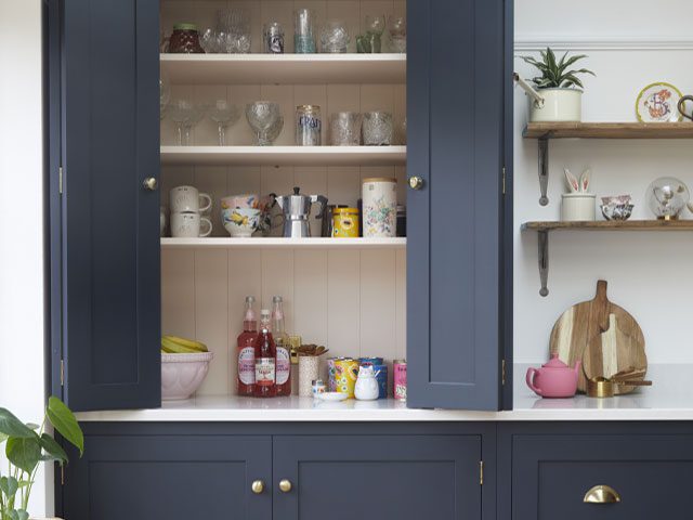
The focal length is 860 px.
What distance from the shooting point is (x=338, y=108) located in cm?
298

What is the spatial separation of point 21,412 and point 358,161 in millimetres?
1305

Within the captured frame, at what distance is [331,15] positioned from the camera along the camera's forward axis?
9.75 ft

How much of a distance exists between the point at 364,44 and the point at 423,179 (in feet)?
1.80

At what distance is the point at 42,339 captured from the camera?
2.43 meters

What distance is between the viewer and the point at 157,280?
2.50 metres

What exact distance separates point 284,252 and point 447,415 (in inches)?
33.3

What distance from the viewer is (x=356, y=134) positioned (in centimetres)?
281

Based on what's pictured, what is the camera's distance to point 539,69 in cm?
292

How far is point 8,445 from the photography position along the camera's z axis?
218cm

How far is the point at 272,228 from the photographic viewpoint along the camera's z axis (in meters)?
2.94

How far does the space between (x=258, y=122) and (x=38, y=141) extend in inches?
26.7

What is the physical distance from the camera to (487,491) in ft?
8.25

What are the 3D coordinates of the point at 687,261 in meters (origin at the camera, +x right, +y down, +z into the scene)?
(1.18, 0.01, 2.99)

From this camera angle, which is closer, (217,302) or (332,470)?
(332,470)

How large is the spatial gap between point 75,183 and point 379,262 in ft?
3.47

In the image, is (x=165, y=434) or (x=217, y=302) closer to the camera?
(x=165, y=434)

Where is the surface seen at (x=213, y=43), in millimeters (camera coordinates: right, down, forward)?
(-423, -689, 2756)

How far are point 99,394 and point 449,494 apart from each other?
105 centimetres

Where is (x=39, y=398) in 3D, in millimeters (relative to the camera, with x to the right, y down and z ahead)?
(-865, 389, 2434)
